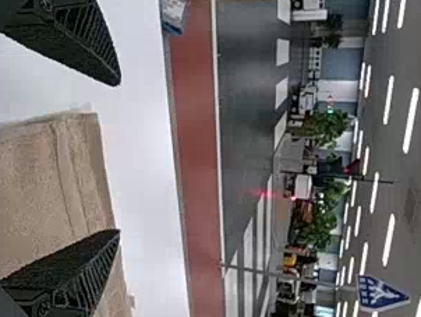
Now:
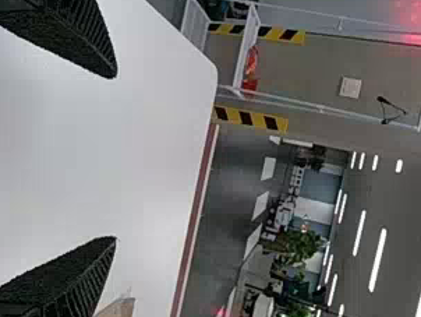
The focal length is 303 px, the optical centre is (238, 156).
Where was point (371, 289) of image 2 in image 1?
[406, 150]
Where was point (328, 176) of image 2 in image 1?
[348, 51]
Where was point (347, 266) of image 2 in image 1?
[379, 135]
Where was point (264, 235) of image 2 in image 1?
[290, 123]
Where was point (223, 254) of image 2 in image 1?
[253, 146]
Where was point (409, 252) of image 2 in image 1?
out of view
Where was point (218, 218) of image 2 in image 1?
[239, 110]
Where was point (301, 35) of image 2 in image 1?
out of view
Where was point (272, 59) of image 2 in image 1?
out of view
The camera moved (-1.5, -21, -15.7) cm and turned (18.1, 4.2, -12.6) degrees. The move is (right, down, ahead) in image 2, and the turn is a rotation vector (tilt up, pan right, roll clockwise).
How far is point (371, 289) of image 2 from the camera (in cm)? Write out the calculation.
Match in image 1: (406, 150)
Lens distortion: small
Corrected for the turn = (406, 150) rotated by (-18.1, -4.2, 12.6) degrees = (374, 282)
Shift in y = 282 - 289 = -7 px, too small to triangulate
Depth ≈ 601.1 cm
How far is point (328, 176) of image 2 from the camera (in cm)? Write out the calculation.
Match in image 1: (348, 51)
Lens distortion: small
Corrected for the turn = (348, 51) rotated by (-18.1, -4.2, 12.6) degrees = (328, 173)
Shift in y = 173 - 176 = -3 px, too small to triangulate
Depth ≈ 1451.1 cm
